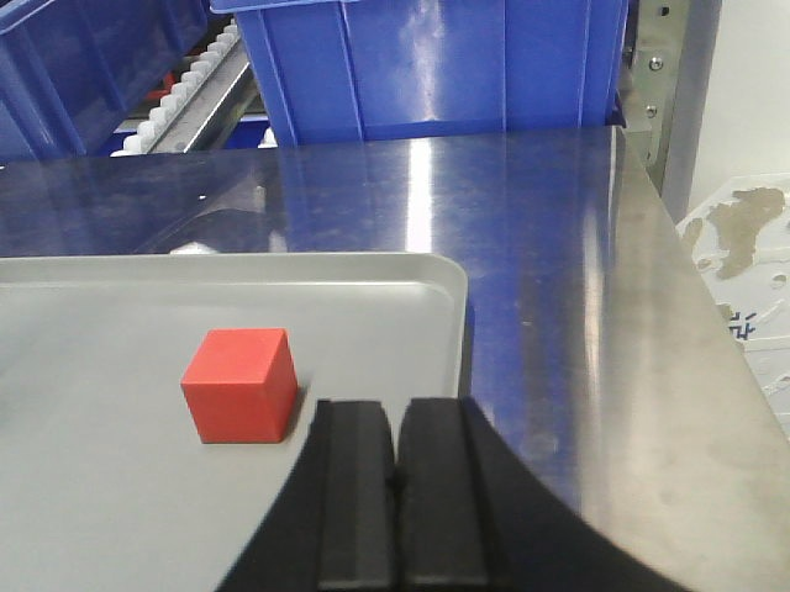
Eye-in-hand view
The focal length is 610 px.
Q: Quick one: the red block at (241, 386) wider than 2.6cm?
a: No b: Yes
A: b: Yes
Q: Without touching the camera, which way should the red block at (241, 386) be moved sideways so that it's centred horizontally in the frame?
a: right b: left
A: a: right
